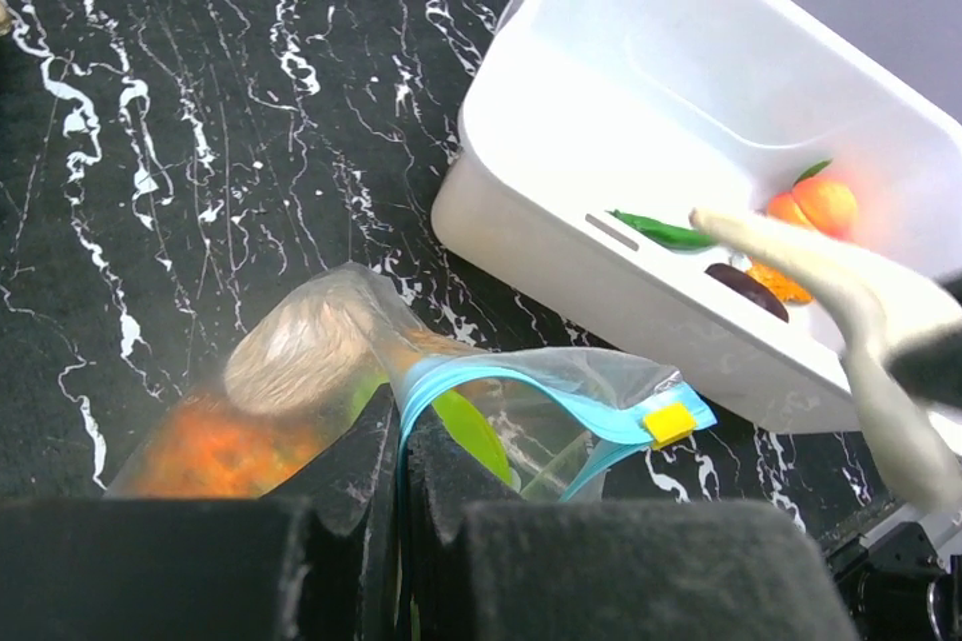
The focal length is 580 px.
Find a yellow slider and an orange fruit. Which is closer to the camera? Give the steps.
Yellow slider: pixel (670, 423), depth ≈ 17.0 cm
Orange fruit: pixel (826, 204), depth ≈ 53.4 cm
Comparison: 17.0 < 53.4
Closer: yellow slider
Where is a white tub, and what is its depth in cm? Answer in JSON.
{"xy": [656, 107], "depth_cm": 56.5}
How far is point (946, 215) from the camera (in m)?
0.482
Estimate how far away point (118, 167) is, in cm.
39.2
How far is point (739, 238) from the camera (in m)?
0.173
